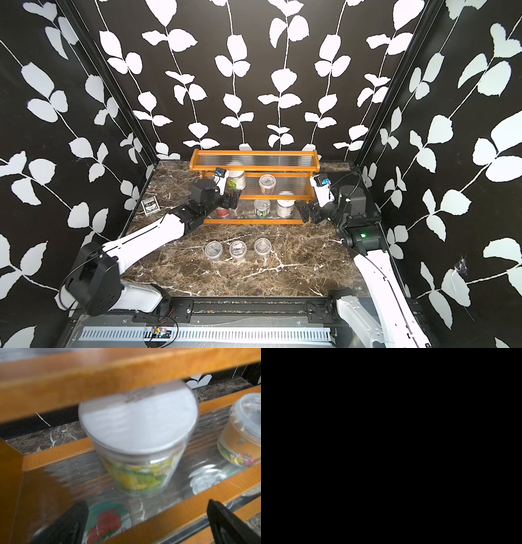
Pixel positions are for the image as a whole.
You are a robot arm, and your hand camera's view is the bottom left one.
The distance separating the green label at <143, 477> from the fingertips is two centimetres.
